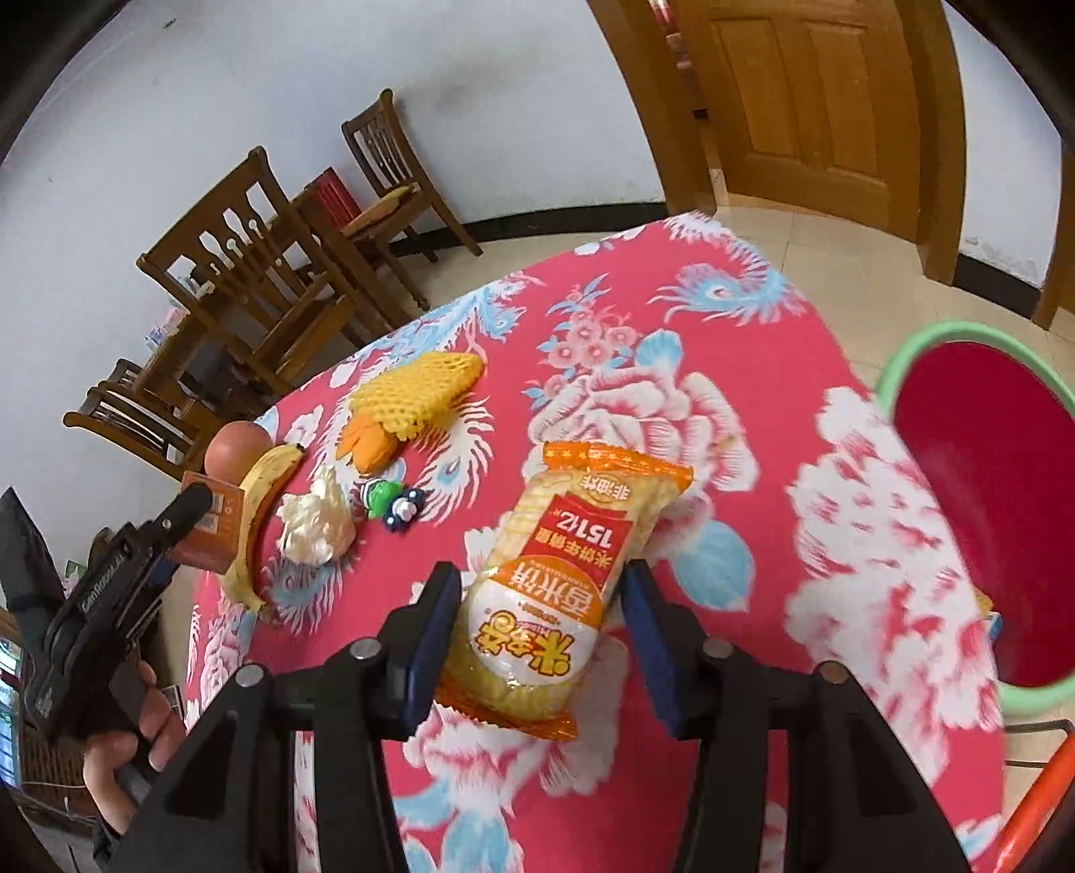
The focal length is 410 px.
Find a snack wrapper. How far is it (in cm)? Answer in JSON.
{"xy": [528, 626], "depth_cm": 9.8}
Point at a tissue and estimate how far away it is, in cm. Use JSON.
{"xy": [319, 526], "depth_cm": 20.8}
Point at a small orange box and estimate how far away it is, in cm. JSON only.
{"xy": [210, 546], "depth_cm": 17.6}
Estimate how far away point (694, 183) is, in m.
1.053
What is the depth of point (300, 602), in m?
0.234
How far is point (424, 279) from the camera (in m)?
1.821
